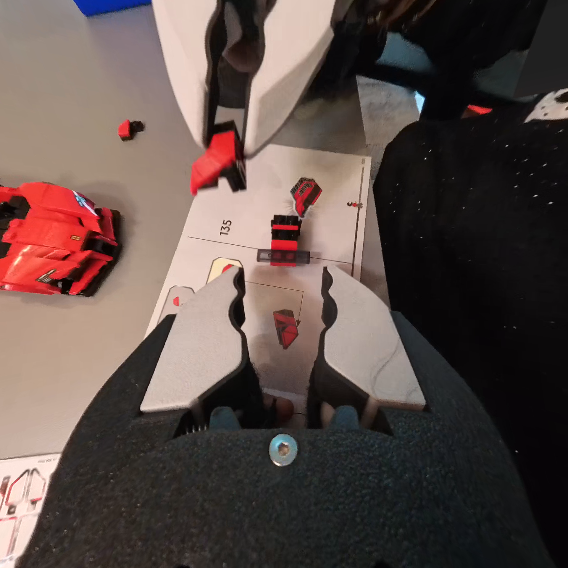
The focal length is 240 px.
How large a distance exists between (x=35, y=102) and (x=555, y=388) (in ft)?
1.365

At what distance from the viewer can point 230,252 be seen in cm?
16.5

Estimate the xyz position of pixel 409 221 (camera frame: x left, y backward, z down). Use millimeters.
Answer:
(-93, -177, -47)

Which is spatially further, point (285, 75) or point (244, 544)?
point (285, 75)

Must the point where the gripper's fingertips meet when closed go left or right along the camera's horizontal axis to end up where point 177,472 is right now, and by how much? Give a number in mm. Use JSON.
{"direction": "left", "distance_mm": 21}

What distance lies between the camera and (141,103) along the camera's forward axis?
0.687 ft

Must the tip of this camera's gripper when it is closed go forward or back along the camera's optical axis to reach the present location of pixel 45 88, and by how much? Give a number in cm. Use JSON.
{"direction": "forward", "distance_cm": 7.1}

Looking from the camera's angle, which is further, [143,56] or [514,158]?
[143,56]

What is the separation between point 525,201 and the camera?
0.433 feet

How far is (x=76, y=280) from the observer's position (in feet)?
0.489

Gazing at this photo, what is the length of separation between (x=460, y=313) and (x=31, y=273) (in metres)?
0.251

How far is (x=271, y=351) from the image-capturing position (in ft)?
0.471

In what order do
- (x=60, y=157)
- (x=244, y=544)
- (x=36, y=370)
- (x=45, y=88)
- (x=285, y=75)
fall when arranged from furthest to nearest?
(x=45, y=88) → (x=60, y=157) → (x=36, y=370) → (x=285, y=75) → (x=244, y=544)

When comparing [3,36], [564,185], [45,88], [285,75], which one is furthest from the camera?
[3,36]

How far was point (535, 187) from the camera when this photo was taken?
13.0cm

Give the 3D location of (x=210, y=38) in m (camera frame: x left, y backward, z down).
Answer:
(0.026, -0.086, -0.088)

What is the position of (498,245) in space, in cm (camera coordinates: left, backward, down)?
(-12.3, -13.6, -2.2)

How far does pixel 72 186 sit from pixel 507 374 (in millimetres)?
311

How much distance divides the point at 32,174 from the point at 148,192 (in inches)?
3.73

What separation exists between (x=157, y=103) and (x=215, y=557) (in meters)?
0.282

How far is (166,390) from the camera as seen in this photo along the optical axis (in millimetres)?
66

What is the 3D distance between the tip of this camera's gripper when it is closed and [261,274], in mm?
21

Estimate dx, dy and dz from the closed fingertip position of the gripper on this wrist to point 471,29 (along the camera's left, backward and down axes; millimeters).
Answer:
(-166, -67, -217)

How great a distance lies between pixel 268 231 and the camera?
169mm

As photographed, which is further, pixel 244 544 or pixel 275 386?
pixel 275 386

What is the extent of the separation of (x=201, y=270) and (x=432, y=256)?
0.514 ft

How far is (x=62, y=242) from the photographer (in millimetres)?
142
